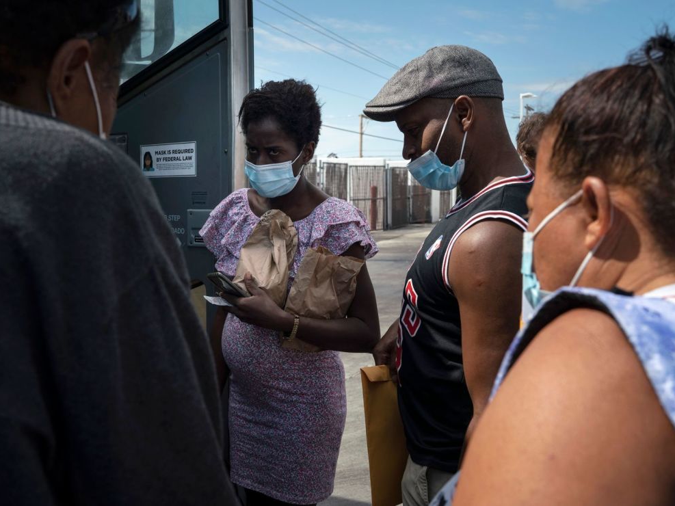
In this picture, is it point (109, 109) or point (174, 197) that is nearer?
point (109, 109)

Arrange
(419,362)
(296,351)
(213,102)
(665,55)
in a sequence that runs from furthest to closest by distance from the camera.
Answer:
1. (213,102)
2. (296,351)
3. (419,362)
4. (665,55)

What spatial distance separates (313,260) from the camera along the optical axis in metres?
2.36

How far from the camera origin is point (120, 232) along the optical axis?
79 cm

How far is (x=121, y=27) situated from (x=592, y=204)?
794 mm

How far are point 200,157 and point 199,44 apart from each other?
0.54 metres

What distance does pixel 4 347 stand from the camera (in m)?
0.71

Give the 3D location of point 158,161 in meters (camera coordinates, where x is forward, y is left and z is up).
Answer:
(3.22, 0.95, 0.48)

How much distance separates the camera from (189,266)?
3217mm

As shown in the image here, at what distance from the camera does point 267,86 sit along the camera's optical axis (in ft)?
8.89

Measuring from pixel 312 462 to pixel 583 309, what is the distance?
1816mm

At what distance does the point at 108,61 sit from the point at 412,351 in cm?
137

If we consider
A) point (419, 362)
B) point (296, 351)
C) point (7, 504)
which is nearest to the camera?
point (7, 504)

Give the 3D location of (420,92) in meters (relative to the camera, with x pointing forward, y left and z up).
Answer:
(2.11, -0.29, 0.55)

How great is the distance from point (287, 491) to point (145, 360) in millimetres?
1792

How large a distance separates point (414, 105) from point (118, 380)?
5.37 feet

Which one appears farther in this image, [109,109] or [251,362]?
[251,362]

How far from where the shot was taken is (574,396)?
0.77 m

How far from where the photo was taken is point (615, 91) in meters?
0.93

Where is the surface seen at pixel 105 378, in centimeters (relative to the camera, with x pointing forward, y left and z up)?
(76, 29, -16)

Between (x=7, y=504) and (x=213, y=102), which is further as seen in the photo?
(x=213, y=102)

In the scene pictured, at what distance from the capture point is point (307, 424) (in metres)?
2.44

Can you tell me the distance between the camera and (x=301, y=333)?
7.78 ft
